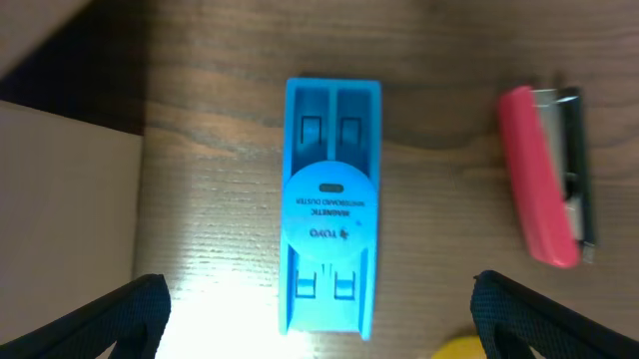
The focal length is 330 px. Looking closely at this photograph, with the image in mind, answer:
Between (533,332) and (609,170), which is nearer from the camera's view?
(533,332)

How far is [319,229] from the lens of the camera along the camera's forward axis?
17.0 cm

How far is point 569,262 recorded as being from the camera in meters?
0.177

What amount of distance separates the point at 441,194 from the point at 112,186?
18.5 centimetres

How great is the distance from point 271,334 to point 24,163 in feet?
0.499

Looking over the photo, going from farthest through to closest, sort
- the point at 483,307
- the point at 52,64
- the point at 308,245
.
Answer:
the point at 52,64 > the point at 308,245 > the point at 483,307

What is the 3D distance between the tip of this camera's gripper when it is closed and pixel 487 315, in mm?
47

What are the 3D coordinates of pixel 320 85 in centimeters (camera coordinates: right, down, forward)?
(0.2, -5.1, 17.7)

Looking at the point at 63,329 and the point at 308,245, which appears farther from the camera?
the point at 308,245

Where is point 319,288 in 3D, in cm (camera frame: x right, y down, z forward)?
(0.1, 6.5, 18.9)

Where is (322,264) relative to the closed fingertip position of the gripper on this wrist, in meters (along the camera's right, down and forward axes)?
(0.004, 0.016, 0.094)

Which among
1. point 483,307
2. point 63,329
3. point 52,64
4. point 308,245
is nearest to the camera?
point 63,329

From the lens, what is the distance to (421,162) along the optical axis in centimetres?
19.8

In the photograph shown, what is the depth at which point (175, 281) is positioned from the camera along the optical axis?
0.196 meters

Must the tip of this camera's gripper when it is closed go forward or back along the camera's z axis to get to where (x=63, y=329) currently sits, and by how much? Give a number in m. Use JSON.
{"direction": "back", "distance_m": 0.033}

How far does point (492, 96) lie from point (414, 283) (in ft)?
0.411

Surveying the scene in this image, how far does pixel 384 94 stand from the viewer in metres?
0.197

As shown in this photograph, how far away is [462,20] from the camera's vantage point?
0.647ft

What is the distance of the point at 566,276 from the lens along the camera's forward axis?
0.201 meters

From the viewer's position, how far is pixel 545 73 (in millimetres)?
199

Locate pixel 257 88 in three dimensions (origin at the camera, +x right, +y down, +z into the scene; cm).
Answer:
(-3.6, -5.4, 19.5)

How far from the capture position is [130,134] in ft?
0.635

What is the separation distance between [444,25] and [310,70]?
87 mm

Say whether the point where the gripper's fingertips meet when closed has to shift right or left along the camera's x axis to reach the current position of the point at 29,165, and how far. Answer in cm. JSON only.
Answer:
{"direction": "left", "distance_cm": 10.0}

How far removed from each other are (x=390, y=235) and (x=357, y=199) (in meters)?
0.044

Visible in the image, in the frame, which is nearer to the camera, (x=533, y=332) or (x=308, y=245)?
(x=533, y=332)

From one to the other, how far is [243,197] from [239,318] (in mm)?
74
